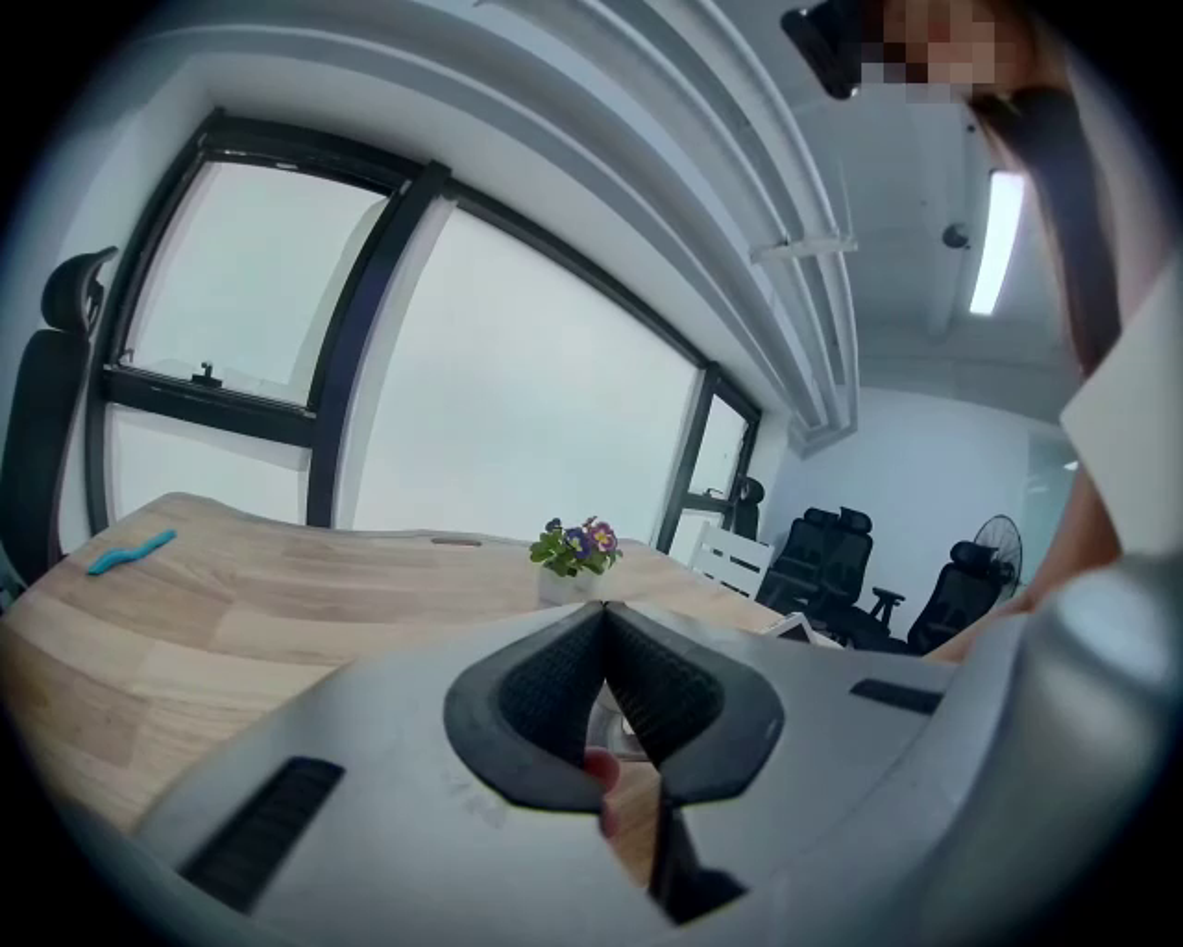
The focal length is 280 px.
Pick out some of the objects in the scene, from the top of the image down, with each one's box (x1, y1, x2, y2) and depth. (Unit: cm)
- black office chair: [730, 477, 765, 540]; 146.0 cm
- black office chair: [758, 507, 837, 614]; 108.3 cm
- potted purple flower: [531, 516, 623, 605]; 46.1 cm
- white chair: [689, 523, 773, 597]; 116.3 cm

